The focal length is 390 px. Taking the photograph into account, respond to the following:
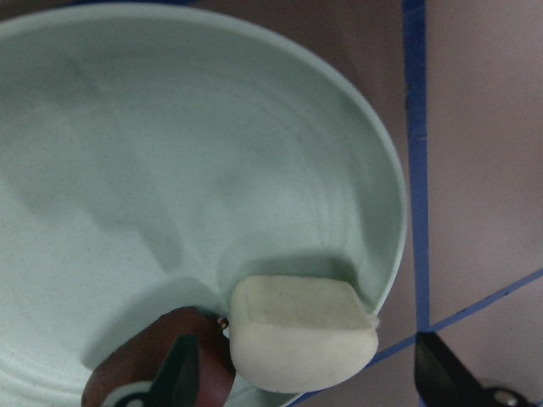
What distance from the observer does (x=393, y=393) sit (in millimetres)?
295

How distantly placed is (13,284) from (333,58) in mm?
142

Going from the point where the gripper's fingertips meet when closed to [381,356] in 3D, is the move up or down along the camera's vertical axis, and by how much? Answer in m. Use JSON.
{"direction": "down", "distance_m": 0.044}

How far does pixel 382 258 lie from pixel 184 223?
92 millimetres

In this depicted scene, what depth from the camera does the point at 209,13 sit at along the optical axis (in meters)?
0.110

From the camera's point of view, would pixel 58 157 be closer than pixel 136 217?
Yes

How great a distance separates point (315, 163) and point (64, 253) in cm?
10.1

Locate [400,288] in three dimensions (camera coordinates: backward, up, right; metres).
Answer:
(-0.231, -0.051, 0.074)

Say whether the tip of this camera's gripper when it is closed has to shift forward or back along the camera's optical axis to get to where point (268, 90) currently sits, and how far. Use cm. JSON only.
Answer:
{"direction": "back", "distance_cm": 2.5}

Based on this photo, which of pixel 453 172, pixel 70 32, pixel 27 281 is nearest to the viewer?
pixel 70 32

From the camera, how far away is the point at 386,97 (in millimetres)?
160

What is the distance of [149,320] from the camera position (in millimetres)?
173

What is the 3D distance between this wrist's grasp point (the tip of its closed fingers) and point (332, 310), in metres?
0.018

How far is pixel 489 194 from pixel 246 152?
0.146 m

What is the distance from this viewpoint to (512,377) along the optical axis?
0.364m

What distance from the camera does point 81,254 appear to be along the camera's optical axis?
146 millimetres

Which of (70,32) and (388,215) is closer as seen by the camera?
(70,32)

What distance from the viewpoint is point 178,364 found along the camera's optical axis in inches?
4.89

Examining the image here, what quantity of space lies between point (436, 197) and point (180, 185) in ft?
0.429

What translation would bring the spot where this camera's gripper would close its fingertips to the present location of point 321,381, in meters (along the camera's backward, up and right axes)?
(-0.006, -0.017, 0.008)

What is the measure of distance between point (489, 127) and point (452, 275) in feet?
0.319

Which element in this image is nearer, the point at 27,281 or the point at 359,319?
the point at 27,281

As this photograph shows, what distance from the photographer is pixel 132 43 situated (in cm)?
11.0

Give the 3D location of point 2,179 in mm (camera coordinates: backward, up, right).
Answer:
(-122, 7, -85)

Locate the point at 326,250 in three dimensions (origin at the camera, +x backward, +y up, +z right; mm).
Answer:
(-186, -23, 24)

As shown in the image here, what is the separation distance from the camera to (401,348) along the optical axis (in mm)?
266

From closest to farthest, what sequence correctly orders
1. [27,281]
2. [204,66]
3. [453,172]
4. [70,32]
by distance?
[70,32], [204,66], [27,281], [453,172]
